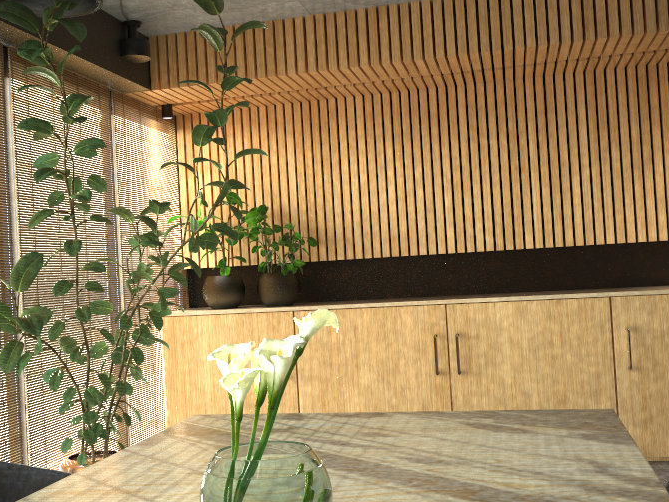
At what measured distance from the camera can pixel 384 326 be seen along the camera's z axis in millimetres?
7135

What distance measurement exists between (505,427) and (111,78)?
4324 mm

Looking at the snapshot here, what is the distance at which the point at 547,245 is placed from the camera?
7.48 meters

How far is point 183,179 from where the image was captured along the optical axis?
320 inches

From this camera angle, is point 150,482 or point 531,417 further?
point 531,417

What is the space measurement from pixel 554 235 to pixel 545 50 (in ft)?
5.77

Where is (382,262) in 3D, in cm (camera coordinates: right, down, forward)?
(42, 10, 796)

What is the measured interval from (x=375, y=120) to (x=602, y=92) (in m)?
1.87

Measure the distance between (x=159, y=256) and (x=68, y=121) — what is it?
1420 millimetres

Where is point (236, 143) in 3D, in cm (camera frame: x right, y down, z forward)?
(-89, -98, 802)

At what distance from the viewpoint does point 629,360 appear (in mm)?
6677

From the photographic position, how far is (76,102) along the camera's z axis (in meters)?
4.94

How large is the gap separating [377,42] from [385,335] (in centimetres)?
228

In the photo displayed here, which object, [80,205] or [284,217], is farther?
[284,217]

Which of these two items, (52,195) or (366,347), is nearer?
(52,195)

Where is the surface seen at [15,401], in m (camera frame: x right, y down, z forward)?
(-1.93, 0.91, 5.26)

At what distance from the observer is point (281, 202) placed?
8.15 metres

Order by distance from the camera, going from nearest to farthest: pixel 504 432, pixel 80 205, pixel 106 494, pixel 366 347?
pixel 106 494, pixel 504 432, pixel 80 205, pixel 366 347

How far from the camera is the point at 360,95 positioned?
7.77 metres

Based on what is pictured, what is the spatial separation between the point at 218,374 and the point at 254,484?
5.66m

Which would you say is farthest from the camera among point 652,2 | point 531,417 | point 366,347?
point 366,347

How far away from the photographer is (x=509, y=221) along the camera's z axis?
7.55 m

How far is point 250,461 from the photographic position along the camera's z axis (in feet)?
6.08
